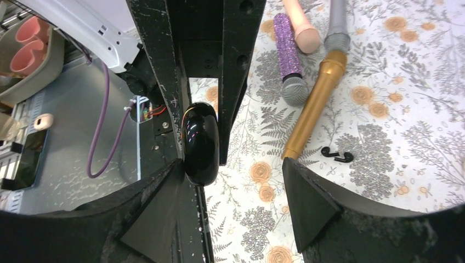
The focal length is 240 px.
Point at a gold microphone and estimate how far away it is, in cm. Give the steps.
Location: (333, 64)
Endpoints: (283, 158), (341, 51)
Size in pixels = sqrt((341 - 283)^2 + (158 - 51)^2) = 122 px
Physical size: about 23.0 cm
Depth = focal length * physical size / size in pixels = 240 * 23.0 / 122 = 45.2 cm
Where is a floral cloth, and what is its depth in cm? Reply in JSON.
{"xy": [391, 120], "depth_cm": 40.7}
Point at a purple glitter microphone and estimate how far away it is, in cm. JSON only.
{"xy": [296, 92], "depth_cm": 43.4}
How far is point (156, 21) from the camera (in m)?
0.128
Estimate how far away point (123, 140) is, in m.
0.566
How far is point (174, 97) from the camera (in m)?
0.158
